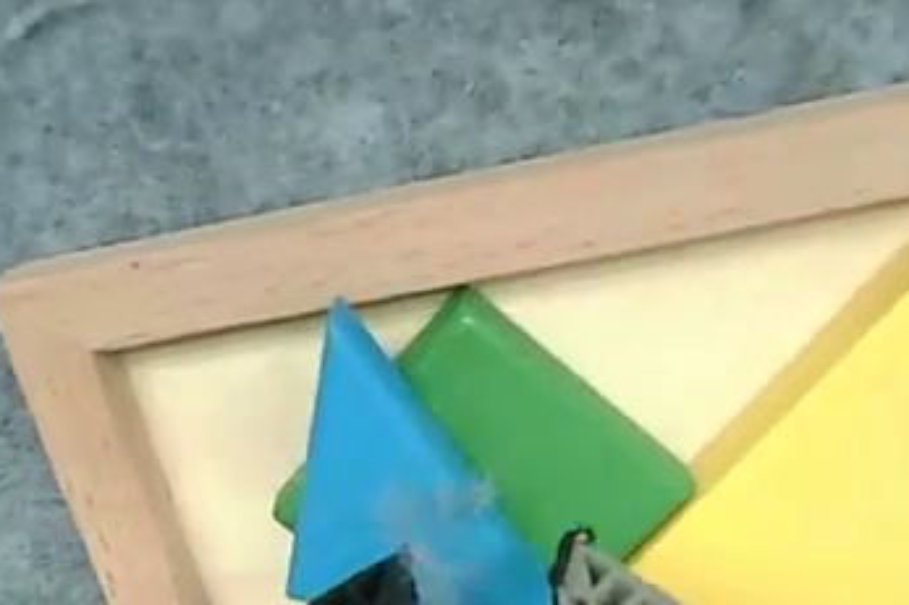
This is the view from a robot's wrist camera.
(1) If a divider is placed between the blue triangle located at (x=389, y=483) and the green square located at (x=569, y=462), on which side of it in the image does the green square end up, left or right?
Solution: Right
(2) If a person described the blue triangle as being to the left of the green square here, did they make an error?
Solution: No
